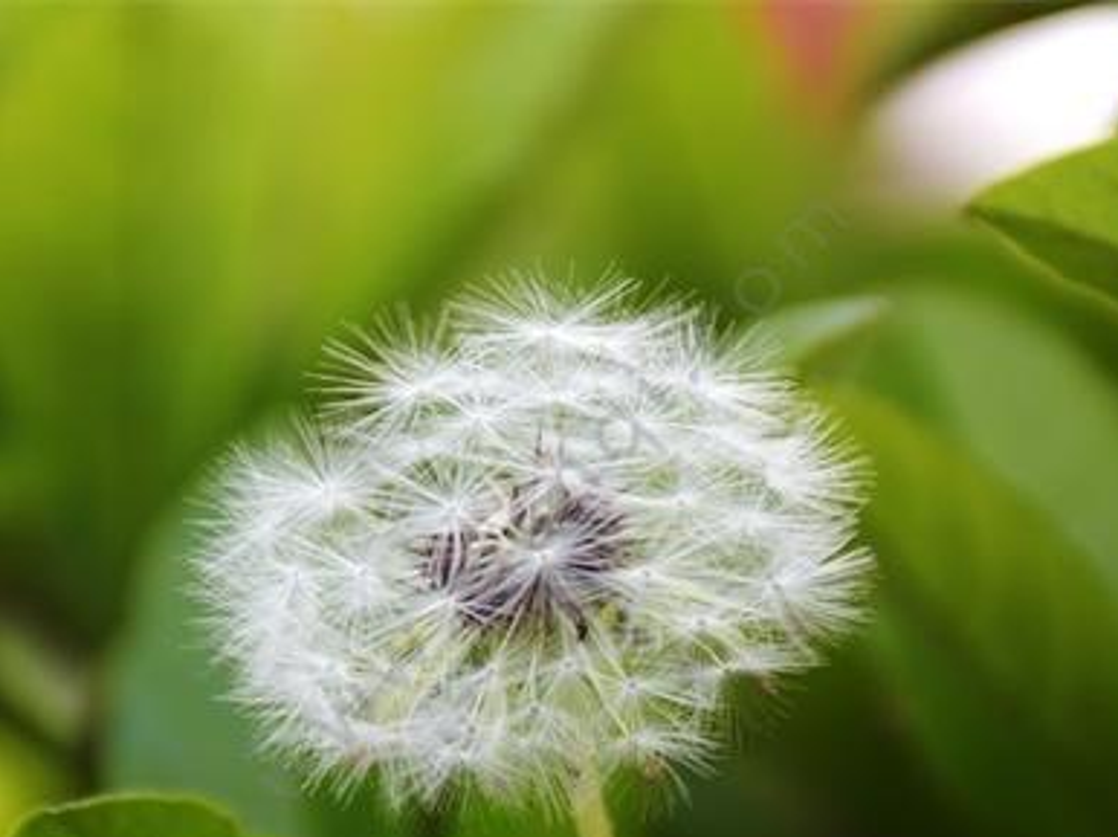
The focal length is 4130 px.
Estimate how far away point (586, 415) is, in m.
0.27
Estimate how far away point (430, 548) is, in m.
0.26
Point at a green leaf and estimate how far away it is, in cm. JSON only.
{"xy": [1015, 650], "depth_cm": 31.6}
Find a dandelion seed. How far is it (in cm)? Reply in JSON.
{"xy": [528, 551], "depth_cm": 25.5}
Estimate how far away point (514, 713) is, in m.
0.25
